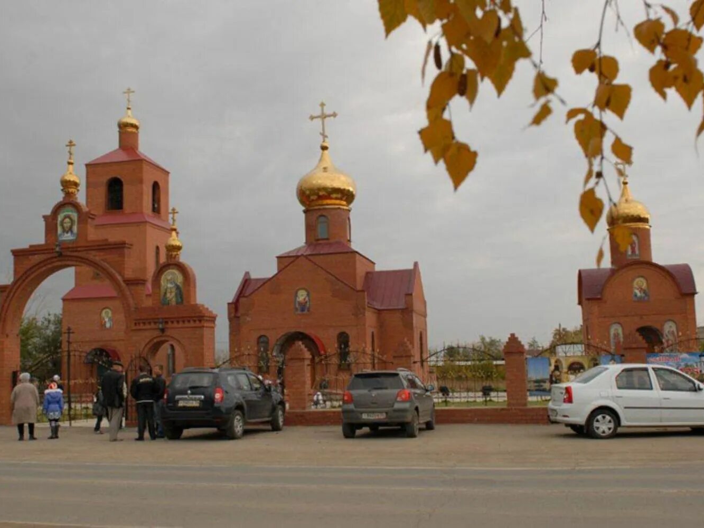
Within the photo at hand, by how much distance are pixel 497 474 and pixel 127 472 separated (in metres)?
5.10

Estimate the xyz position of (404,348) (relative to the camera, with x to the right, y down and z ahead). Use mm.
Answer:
(1321, 2123, 20958)

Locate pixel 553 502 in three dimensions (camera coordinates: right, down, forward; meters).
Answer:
(1.98, 2.36, 8.28)

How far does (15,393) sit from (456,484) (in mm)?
11992

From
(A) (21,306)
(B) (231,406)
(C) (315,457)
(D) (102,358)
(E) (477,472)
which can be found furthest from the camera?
(D) (102,358)

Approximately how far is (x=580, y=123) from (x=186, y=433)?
1776cm

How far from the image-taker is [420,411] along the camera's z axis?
679 inches

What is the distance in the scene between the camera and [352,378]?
17.1 metres

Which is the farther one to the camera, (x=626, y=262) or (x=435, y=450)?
(x=626, y=262)

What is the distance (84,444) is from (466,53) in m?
16.0

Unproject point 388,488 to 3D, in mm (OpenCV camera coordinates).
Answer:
(414, 2549, 9514)

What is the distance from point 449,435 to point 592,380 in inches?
129

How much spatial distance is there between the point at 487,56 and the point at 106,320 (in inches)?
1831

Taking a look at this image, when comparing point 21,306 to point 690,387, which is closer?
point 690,387

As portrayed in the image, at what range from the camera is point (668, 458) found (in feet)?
39.9

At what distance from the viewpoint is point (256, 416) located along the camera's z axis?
716 inches

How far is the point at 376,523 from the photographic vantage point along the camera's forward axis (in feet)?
24.4

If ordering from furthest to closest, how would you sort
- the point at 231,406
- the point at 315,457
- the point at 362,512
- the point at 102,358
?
1. the point at 102,358
2. the point at 231,406
3. the point at 315,457
4. the point at 362,512

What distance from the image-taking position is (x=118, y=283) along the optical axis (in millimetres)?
22991

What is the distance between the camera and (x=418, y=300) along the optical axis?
147ft

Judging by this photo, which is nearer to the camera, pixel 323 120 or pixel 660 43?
pixel 660 43

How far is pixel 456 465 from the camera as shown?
11858 mm

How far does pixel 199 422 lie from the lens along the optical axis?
16.9 metres
